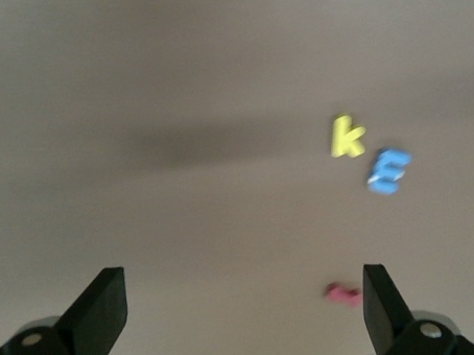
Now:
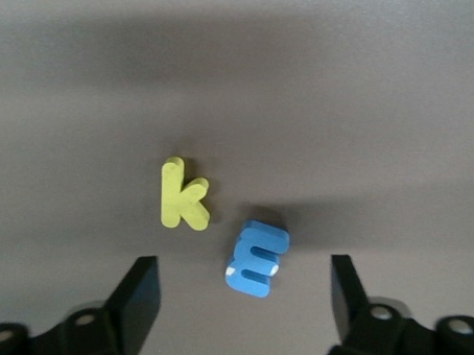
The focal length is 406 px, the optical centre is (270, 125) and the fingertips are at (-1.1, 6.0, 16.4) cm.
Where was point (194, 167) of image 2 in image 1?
[353, 118]
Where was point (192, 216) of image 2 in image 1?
[350, 149]
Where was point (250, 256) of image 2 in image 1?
[384, 170]
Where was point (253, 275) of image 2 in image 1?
[385, 181]
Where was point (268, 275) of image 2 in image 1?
[396, 180]
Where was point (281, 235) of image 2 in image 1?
[405, 155]
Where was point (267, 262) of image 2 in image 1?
[396, 172]
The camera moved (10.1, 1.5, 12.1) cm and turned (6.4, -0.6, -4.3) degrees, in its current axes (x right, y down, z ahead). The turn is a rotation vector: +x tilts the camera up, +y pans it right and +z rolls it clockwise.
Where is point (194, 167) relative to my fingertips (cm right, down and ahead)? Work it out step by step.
Match in image 1: (353, 118)
Lens distortion: small
Corrected for the turn = (353, 118) rotated by (-6.4, 0.6, 4.3) degrees = (356, 170)
Shift in x = 356 - 194 = 162 px
Pixels from centre = 356 - 270 = 86 px
Depth = (focal length × move right - pixels from centre × move ahead) / shift = (406 × 10.1 - 86 × 12.1) / 162 = (4100.6 - 1040.6) / 162 = 3060 / 162 = 18.9 cm
Right of the camera = (x - centre x) × depth / focal length = (194 - 270) × 18.9 / 406 = -3.5 cm
Down from the camera = (y - centre y) × depth / focal length = (167 - 125) × 18.9 / 406 = 2.0 cm
From the fingertips = (right, down, depth) - fingertips = (-3.5, 2.0, 18.9) - (-1.1, 6.0, 16.4) = (-2.4, -4.0, 2.5) cm
Would closing now pinch that exact spot? no
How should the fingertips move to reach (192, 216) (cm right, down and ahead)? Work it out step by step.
Match in image 1: (350, 149)
Lens distortion: small
Corrected for the turn = (350, 149) rotated by (-6.4, 0.6, 4.3) degrees = (352, 201)
Shift in x = 352 - 192 = 160 px
Pixels from centre = 352 - 270 = 82 px
Depth = (focal length × move right - pixels from centre × move ahead) / shift = (406 × 10.1 - 82 × 12.1) / 160 = (4100.6 - 992.2) / 160 = 3108.4 / 160 = 19.4 cm
Right of the camera = (x - centre x) × depth / focal length = (192 - 270) × 19.4 / 406 = -3.7 cm
Down from the camera = (y - centre y) × depth / focal length = (216 - 125) × 19.4 / 406 = 4.3 cm
From the fingertips = (right, down, depth) - fingertips = (-3.7, 4.3, 19.4) - (-1.1, 6.0, 16.4) = (-2.6, -1.7, 3.0) cm
Would closing now pinch that exact spot? no
